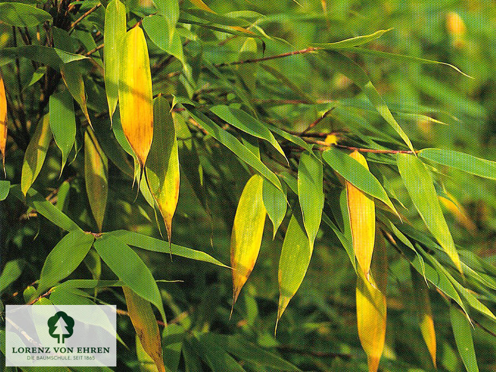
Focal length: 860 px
The narrow lance-shaped leaf at (164, 163) has a depth from the camera of 573 mm.
Looking through the camera, the green leaf at (475, 167) is about 601 mm away.
The distance from point (36, 147) to the narrow lance-shaped leaf at (164, 163) is 117 mm.
Point (363, 235) sits 582 mm from the camera.
Point (250, 202) sits 606 mm from the camera.
Point (97, 174) is at a depth of 643 mm.
